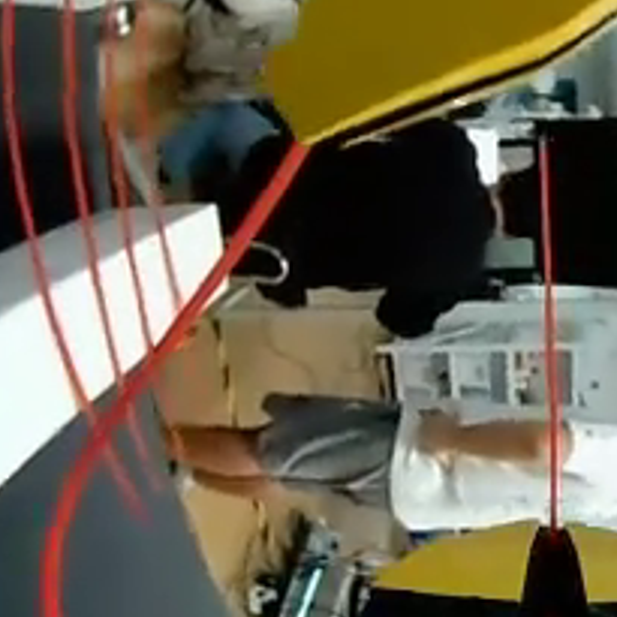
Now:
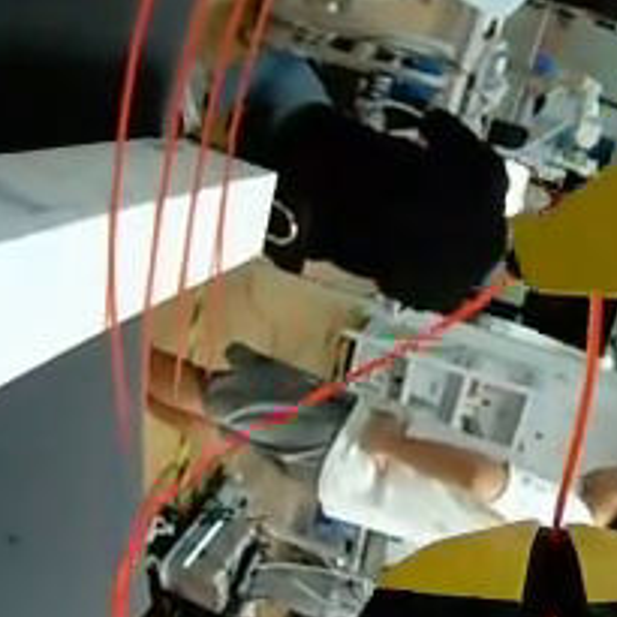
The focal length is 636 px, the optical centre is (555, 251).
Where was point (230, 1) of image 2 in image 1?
[153, 72]
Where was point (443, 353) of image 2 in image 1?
[480, 337]
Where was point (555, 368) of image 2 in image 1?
[591, 315]
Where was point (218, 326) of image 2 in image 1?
[249, 384]
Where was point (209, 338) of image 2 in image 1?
[243, 398]
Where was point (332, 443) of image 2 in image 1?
[391, 458]
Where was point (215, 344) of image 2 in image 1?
[250, 402]
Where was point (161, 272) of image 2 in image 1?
[121, 337]
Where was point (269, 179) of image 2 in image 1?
[207, 212]
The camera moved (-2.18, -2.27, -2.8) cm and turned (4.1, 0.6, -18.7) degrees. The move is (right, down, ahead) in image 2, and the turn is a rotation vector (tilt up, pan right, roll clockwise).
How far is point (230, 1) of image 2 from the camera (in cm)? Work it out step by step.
Match in image 1: (153, 72)
Lens distortion: too large to triangulate
Depth by eye ≈ 159.9 cm
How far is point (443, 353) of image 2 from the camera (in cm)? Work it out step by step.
Match in image 1: (480, 337)
Lens distortion: small
Corrected for the turn = (480, 337) rotated by (-4.1, -0.6, 18.7) degrees = (441, 353)
Parallax in x = 441 − 443 = -2 px, too small to triangulate
Depth by eye ≈ 482.4 cm
